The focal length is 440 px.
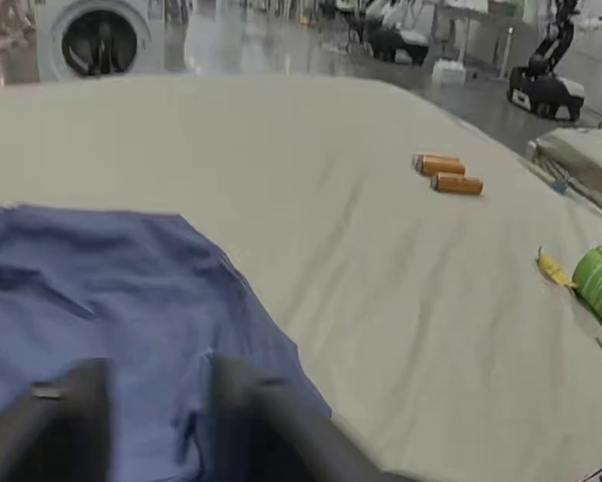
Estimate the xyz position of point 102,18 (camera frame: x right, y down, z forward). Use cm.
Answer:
(-85.3, -99.7, 165.4)

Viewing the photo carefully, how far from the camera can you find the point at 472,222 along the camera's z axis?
0.515 meters

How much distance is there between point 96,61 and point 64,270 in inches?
74.49

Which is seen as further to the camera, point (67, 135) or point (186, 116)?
point (186, 116)

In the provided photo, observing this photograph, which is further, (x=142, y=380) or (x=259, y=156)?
(x=259, y=156)

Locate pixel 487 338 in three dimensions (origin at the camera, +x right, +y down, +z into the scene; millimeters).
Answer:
(156, 82, 350)

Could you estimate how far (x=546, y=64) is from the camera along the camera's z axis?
3.467 metres

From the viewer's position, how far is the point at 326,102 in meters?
0.842

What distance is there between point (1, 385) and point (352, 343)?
9.55 inches

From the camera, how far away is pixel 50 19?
1.512 metres

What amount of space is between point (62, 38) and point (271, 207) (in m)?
1.720

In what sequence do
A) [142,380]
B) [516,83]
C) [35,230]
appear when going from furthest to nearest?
[516,83], [35,230], [142,380]

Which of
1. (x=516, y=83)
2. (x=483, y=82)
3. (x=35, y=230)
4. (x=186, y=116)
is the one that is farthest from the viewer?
(x=483, y=82)

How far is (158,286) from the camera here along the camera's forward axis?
325mm

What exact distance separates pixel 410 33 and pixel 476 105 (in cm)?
149.3

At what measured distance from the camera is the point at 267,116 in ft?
2.394

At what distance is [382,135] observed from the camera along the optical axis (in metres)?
0.727

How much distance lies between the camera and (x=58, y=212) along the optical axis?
0.332 metres

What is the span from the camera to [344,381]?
11.68 inches

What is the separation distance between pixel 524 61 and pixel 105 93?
5.083 m

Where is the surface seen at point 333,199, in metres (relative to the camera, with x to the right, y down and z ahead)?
(0.037, -0.046, 0.507)

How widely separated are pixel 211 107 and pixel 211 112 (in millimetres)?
31

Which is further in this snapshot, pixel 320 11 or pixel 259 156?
pixel 320 11
